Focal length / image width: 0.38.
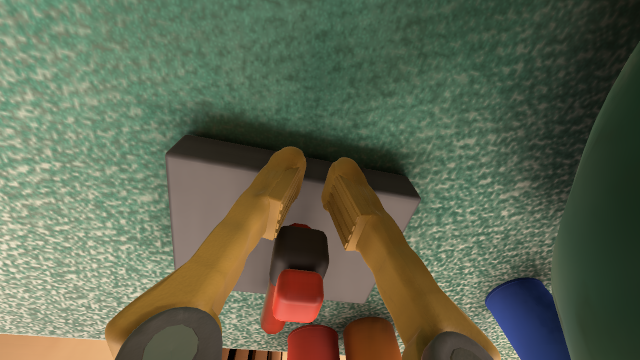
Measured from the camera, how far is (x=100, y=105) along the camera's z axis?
6.15 inches

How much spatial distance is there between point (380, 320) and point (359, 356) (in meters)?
0.044

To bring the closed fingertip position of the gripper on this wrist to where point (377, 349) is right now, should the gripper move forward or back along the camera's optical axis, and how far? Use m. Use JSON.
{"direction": "forward", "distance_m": 0.124}

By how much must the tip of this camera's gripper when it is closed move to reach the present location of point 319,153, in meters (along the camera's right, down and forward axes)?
(0.003, -0.017, 0.045)

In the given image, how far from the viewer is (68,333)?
282mm

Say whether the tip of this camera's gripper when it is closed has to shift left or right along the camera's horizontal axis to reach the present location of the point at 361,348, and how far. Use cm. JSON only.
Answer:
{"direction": "right", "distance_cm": 4.6}

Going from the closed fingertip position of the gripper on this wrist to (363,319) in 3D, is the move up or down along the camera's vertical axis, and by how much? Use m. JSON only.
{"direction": "down", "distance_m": 0.158}

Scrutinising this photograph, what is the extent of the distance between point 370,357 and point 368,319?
0.038 meters

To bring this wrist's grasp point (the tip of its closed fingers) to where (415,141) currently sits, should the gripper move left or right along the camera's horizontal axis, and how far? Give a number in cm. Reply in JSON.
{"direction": "right", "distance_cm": 7.0}

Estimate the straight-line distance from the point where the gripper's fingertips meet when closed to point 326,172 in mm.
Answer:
32

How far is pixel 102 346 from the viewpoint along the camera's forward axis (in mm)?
1488

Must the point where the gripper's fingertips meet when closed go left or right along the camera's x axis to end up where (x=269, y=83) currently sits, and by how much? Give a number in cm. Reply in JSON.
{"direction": "left", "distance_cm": 2.7}

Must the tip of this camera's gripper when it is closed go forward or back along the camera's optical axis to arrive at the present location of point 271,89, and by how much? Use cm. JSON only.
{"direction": "forward", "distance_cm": 2.0}

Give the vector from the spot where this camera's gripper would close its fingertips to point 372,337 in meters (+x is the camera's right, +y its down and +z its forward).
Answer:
(0.058, 0.168, 0.134)

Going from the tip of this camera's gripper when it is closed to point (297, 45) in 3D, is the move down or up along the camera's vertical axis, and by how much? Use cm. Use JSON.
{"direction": "up", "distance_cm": 7.4}

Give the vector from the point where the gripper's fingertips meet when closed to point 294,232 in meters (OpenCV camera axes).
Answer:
(-0.008, 0.025, -0.023)

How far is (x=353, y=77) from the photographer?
154 millimetres

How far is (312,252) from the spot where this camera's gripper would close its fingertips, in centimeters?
4.4

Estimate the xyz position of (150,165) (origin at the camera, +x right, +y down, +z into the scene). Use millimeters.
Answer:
(-118, -10, 179)

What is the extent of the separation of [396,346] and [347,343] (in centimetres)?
5.2
